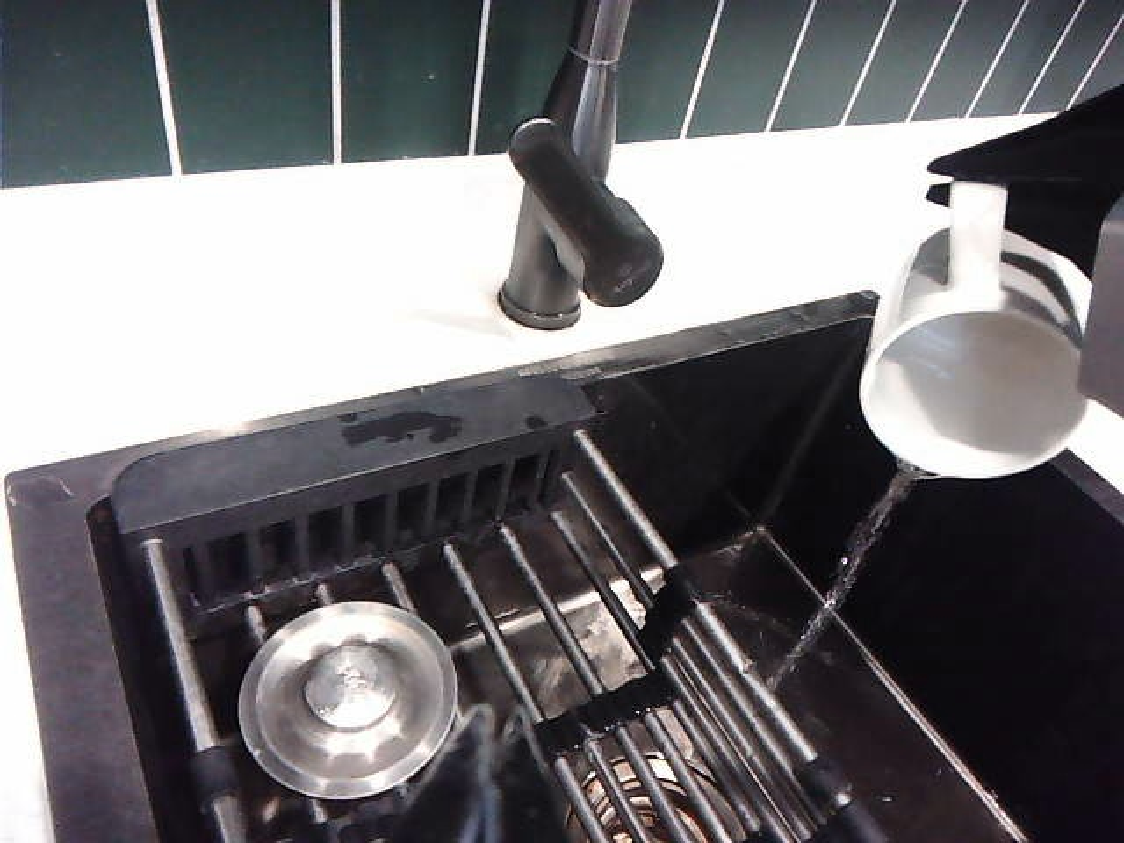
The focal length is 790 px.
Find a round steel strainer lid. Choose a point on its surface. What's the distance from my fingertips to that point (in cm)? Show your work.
Where the fingertips would meet: at (499, 743), depth ≈ 9.5 cm
Round steel strainer lid: at (348, 692), depth ≈ 32.5 cm
Forward = object depth - fingertip depth = 32.5 - 9.5 = 23.0 cm
Right of the fingertips ≈ -8.3 cm
Down from the fingertips ≈ 7.1 cm
Distance = √(forward² + right² + down²) = √(23.0² + (-8.3)² + 7.1²) = 25.5 cm
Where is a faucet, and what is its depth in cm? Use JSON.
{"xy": [583, 241], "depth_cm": 35.0}
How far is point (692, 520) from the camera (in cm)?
57.7
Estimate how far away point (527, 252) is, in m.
0.421
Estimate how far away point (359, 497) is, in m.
0.348
